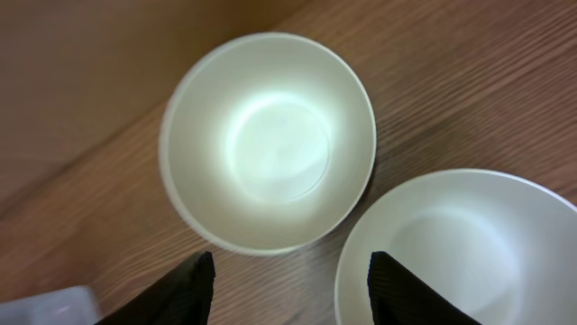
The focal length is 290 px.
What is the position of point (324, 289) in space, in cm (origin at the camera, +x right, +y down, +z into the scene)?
(3.4, 11.4, 26.1)

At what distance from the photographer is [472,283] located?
0.773ft

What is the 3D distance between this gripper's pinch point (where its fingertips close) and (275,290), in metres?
0.196

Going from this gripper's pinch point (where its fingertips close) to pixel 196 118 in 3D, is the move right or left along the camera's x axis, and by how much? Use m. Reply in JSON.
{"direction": "left", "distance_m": 0.079}

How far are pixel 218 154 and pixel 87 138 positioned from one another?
0.507ft

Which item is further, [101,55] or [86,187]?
[86,187]

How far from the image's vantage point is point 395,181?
0.259 metres

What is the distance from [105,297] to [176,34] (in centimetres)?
27.9

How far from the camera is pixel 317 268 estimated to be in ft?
0.868

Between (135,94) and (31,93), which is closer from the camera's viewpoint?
(31,93)

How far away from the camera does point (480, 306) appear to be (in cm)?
23.2

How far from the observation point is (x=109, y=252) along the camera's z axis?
315 mm

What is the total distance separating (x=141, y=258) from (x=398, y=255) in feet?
0.838

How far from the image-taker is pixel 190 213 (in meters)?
0.230

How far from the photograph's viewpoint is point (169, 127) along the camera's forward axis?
240 mm

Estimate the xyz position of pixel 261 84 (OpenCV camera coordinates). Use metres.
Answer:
(-0.023, -0.070, 0.266)

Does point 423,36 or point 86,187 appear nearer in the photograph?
point 423,36

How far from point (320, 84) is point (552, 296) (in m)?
0.240

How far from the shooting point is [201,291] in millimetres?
85

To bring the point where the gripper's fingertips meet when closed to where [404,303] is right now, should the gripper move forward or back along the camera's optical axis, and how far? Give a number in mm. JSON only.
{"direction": "back", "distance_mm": 28}

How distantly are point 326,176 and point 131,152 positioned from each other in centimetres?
21.7

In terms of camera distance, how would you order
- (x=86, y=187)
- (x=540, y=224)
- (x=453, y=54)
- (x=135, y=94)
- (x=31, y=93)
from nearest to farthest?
(x=540, y=224) < (x=31, y=93) < (x=453, y=54) < (x=135, y=94) < (x=86, y=187)

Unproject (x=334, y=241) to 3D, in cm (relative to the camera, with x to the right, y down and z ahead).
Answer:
(4.4, 7.2, 26.4)

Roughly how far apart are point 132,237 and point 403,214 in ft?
0.901

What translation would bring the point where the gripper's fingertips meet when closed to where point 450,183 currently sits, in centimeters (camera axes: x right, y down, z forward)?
(11.7, -1.9, 11.2)

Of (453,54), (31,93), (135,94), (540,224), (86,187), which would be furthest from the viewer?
(86,187)

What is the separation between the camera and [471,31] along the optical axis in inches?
10.30
